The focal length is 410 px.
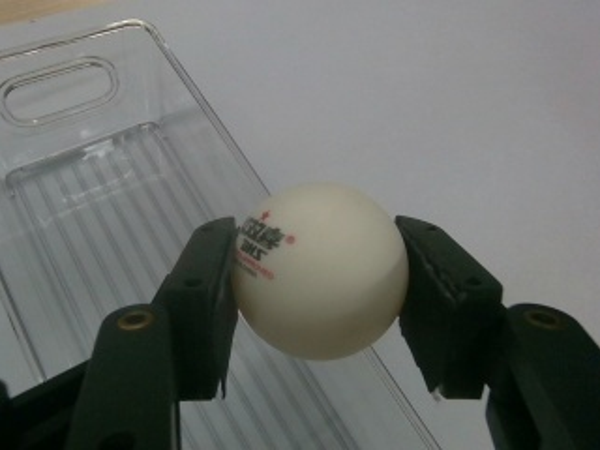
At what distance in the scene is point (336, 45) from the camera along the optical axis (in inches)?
12.35

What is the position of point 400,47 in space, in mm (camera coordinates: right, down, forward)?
(80, -142, 330)

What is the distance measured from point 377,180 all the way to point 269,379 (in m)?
0.143

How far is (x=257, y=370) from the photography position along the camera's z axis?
205 mm

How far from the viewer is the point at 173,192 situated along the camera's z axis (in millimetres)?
232

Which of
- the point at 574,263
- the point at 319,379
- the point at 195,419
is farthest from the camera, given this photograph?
the point at 574,263

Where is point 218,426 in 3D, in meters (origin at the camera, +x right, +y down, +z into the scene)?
(-0.039, 0.096, 0.191)

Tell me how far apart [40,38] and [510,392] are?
12.30 inches

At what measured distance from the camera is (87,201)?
218 mm

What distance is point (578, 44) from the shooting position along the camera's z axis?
38.6 cm

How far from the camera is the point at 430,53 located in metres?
0.335

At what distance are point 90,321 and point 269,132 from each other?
6.08 inches

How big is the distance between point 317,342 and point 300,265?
20 mm

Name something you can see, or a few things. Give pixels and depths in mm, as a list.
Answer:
- white ping-pong ball (319, 272): 68 mm

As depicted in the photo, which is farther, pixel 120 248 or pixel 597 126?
pixel 597 126

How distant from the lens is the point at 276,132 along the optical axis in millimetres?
268

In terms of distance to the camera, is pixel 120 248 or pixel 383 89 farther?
pixel 383 89

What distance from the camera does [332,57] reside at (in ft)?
1.010
